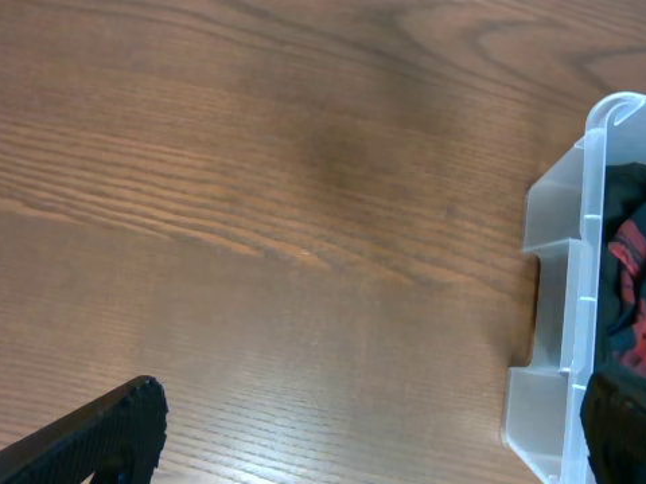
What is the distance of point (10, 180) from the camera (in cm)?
39.0

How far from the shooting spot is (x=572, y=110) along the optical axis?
0.403 meters

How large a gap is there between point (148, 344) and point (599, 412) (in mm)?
352

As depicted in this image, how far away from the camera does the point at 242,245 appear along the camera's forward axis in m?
0.380

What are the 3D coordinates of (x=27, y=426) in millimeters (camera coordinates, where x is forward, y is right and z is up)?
(356, -226, -143)

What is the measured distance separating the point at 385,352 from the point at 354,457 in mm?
87

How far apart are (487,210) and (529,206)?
3.6cm

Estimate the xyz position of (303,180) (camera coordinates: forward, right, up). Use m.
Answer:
(0.390, -0.016, 0.054)

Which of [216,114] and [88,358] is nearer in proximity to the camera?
[88,358]

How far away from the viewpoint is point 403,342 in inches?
14.41

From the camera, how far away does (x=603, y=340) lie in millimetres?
282

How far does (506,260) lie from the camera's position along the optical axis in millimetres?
378

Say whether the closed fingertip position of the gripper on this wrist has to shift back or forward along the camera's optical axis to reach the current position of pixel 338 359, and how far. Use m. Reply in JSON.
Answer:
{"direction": "forward", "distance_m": 0.269}

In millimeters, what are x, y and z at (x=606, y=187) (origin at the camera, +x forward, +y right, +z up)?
(320, 221, 43)

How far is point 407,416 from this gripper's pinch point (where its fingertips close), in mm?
290

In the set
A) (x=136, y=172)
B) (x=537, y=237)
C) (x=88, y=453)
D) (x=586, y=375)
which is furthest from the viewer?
(x=136, y=172)

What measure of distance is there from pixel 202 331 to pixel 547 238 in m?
0.286

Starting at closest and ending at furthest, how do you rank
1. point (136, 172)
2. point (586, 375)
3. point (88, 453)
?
point (88, 453), point (586, 375), point (136, 172)

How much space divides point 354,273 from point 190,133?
19.0 centimetres

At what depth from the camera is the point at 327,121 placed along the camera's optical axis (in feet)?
1.312

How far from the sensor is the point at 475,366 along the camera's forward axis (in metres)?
0.362

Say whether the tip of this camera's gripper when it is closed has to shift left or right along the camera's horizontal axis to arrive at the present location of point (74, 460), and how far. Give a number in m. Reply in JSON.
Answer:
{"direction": "left", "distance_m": 0.048}

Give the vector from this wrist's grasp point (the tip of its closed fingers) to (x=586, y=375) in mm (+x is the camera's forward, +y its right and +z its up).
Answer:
(140, 142, -42)

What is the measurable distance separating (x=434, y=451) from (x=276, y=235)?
0.223 m

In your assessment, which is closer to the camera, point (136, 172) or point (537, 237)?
point (537, 237)

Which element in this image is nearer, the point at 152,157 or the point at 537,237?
the point at 537,237

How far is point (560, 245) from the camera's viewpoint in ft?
0.994
